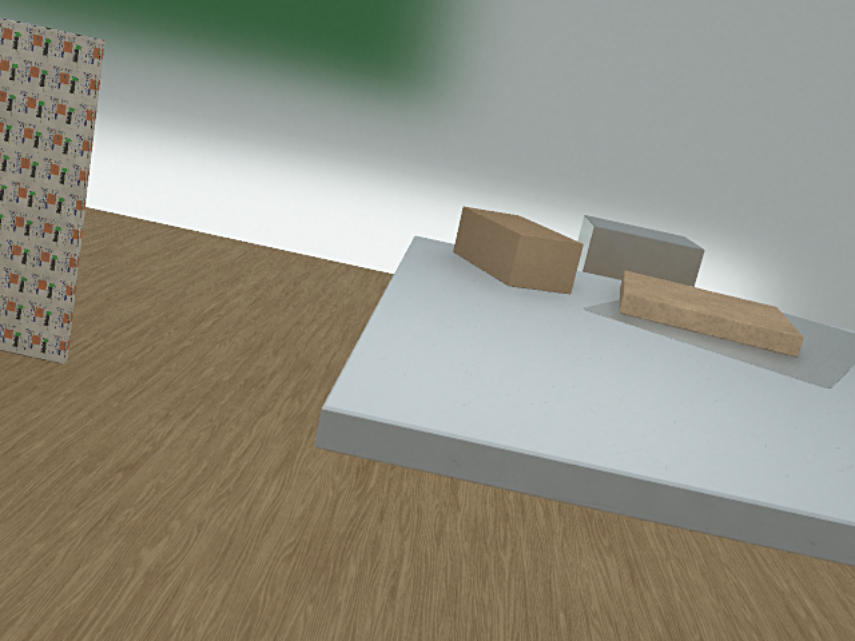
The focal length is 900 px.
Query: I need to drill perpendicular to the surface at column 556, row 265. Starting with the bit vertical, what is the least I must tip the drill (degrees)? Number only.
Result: 90
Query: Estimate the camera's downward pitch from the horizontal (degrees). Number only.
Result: 14
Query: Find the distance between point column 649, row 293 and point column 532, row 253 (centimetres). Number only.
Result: 15.3
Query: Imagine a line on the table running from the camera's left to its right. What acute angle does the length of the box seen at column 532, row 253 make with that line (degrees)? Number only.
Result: 69
